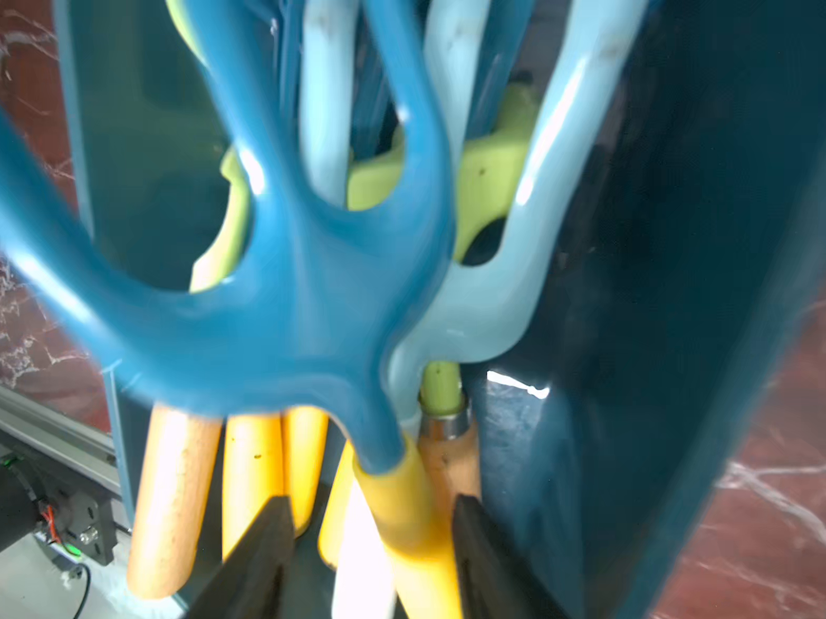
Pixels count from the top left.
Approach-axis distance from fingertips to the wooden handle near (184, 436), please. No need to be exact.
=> 3 centimeters from the fingertips.
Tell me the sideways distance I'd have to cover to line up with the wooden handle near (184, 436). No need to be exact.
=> Maybe 6 centimeters left.
